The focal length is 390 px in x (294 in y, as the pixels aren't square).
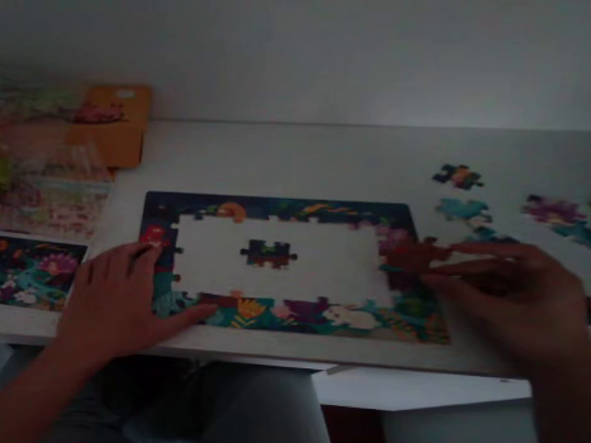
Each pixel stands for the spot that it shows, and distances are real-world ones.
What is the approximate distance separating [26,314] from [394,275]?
0.388m

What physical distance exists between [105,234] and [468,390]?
21.83 inches

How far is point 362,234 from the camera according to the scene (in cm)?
52.7

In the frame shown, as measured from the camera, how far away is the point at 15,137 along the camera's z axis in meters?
0.428

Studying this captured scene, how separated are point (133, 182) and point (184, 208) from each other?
0.084 m

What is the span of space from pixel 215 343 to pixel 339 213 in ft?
0.862

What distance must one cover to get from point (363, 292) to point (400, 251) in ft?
0.204

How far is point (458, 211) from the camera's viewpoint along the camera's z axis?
597 mm

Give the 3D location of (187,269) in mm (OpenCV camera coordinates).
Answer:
(-103, 61, 420)

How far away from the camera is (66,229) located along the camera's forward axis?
0.409 metres

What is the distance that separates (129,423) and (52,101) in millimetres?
724

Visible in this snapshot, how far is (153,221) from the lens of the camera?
45.8 cm

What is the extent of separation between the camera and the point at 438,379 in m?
0.611

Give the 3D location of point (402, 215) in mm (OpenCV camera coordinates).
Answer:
(112, -3, 569)

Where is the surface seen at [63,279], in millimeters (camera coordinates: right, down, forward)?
(-223, 68, 357)

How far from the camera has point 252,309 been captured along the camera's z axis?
408mm

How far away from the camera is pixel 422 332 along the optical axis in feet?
1.469

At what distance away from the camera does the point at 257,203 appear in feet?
1.721
